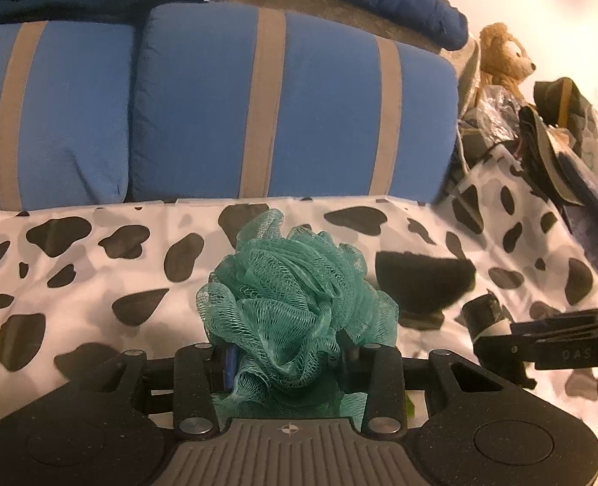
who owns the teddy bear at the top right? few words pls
can't tell from the photo
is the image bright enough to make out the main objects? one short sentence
Yes, the lighting is bright enough to see the main objects clearly.
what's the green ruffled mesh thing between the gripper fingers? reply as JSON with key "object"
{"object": "bath pouf"}
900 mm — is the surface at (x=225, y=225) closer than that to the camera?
Yes.
